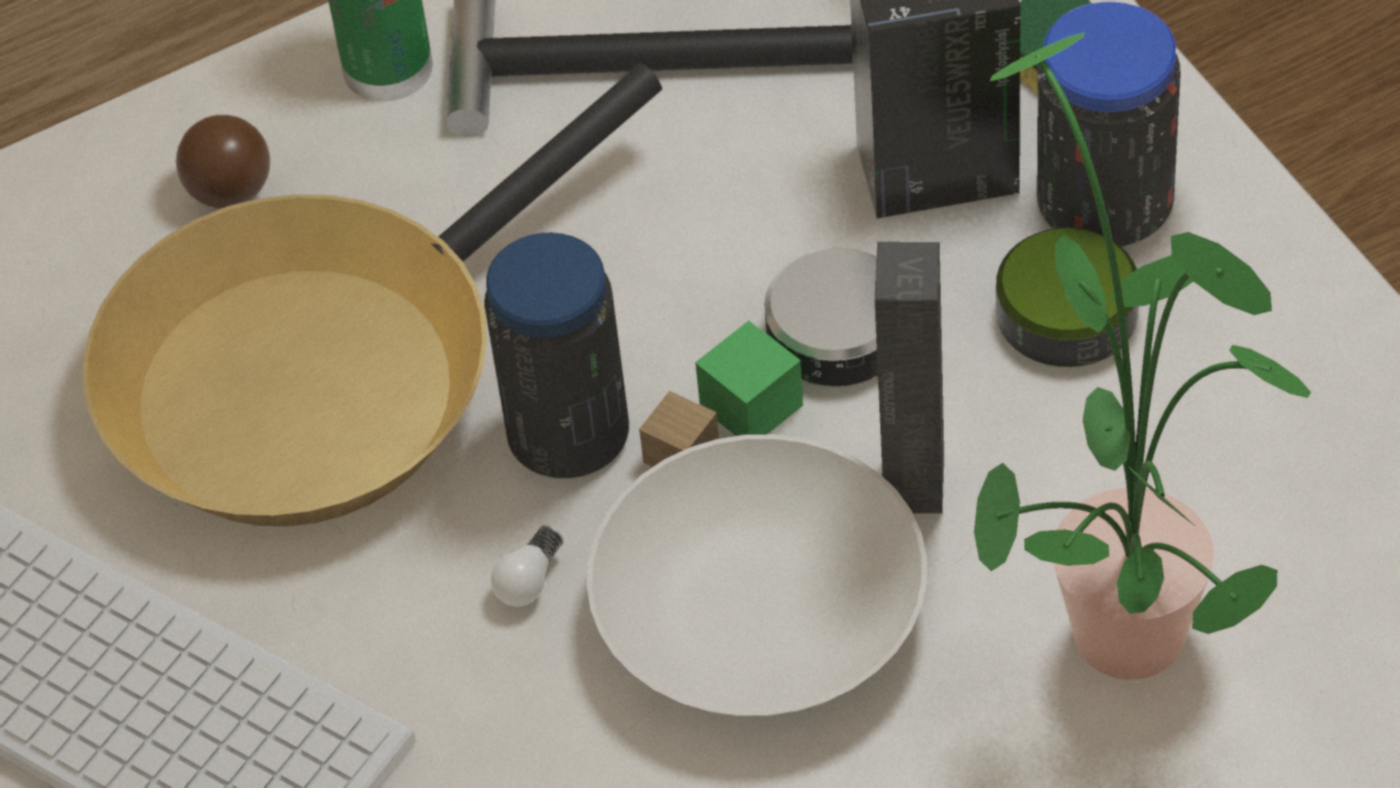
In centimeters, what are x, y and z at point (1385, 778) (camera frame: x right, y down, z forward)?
(37.4, 21.0, 212.5)

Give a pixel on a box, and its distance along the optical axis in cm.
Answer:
(910,371), 214.5 cm

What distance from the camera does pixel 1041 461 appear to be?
2269 millimetres

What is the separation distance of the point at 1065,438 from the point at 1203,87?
28.7 centimetres

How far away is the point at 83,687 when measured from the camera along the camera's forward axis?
2.195m

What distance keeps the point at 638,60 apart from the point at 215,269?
0.301 meters

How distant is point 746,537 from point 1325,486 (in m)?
0.335

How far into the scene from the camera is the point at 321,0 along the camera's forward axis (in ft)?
9.117

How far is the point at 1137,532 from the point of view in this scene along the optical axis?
210.8cm

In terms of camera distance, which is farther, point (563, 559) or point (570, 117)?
point (570, 117)

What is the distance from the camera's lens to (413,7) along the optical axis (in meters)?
2.425

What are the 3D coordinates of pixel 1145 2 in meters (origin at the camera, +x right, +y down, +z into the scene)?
(0.414, -0.364, 3.620)

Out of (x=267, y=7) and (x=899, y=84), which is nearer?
(x=899, y=84)

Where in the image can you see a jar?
(556, 355)

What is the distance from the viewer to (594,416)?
2.238 m

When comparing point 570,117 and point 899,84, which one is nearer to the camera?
point 899,84

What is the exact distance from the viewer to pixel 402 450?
2.298 m

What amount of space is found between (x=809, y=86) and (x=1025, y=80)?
0.136 m

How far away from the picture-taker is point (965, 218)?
7.821 feet
